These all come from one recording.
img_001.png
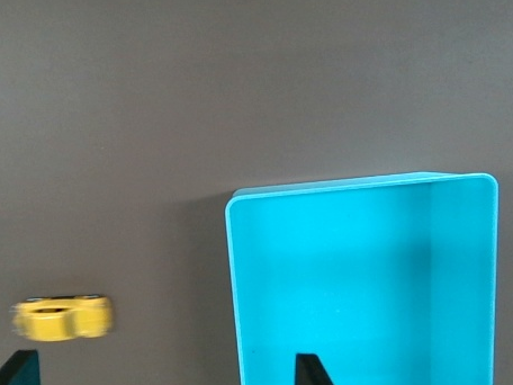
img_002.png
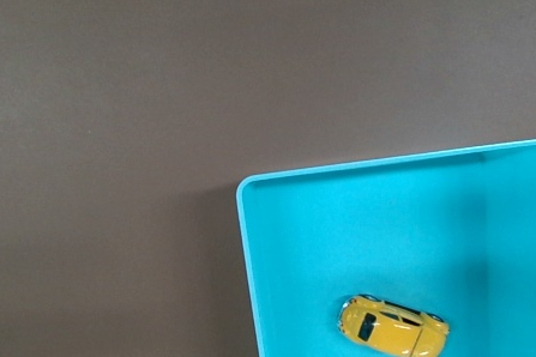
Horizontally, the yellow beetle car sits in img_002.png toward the right.
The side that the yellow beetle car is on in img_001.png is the left.
